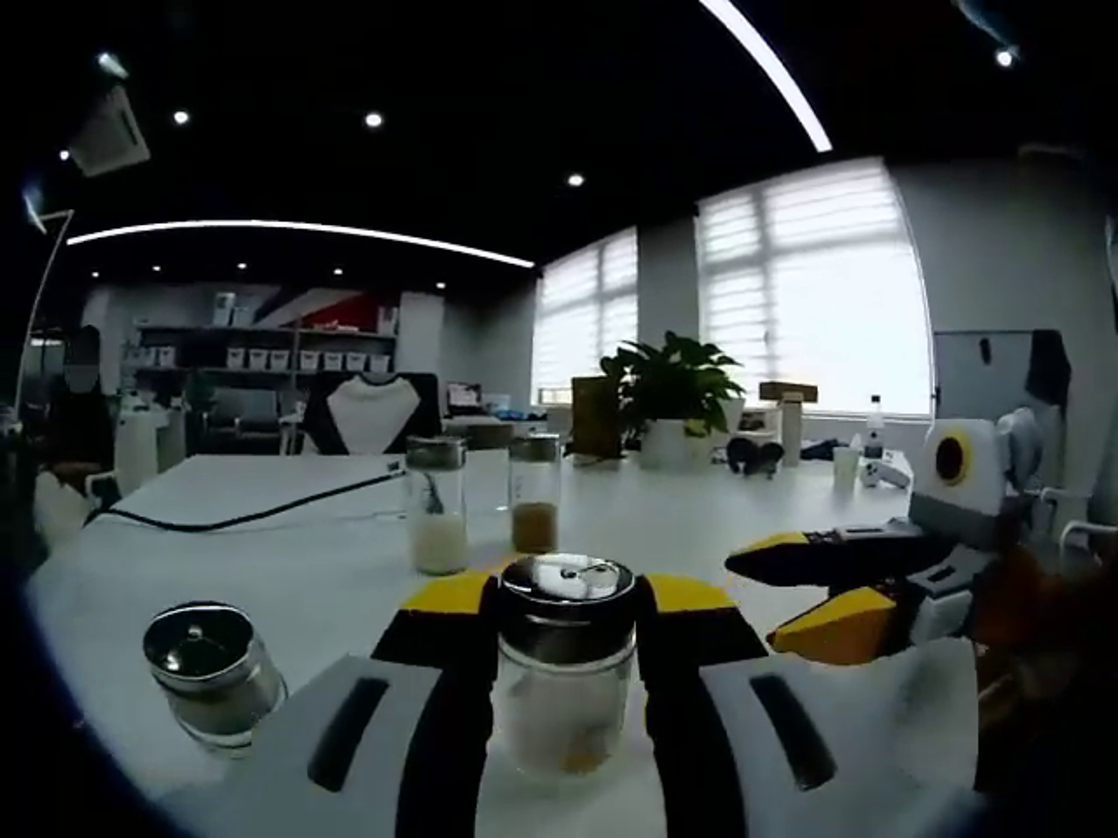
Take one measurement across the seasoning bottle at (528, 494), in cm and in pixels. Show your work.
Actual size ≈ 5.2 cm
Endpoints: (509, 494), (559, 494)
Size in pixels = 559 - 509 = 50 px
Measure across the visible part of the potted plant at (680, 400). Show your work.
Actual size ≈ 32.1 cm
Endpoints: (663, 348), (700, 463)
Size in pixels = √((700 - 663)² + (463 - 348)²) = 121 px
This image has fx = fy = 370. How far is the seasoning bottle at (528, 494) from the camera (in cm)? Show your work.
Distance from the camera = focal length × actual size / size in pixels = 370 × 5.2 / 50 = 38.5 cm
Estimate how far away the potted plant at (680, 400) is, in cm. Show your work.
Distance from the camera = focal length × actual size / size in pixels = 370 × 32.1 / 121 = 98.2 cm
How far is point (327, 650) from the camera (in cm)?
15.4
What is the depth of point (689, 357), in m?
0.939
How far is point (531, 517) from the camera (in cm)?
36.5
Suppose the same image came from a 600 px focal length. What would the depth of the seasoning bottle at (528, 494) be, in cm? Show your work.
Distance from the camera = focal length × actual size / size in pixels = 600 × 5.2 / 50 = 62.4 cm
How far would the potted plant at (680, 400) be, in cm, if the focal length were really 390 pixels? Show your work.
Distance from the camera = focal length × actual size / size in pixels = 390 × 32.1 / 121 = 103.5 cm
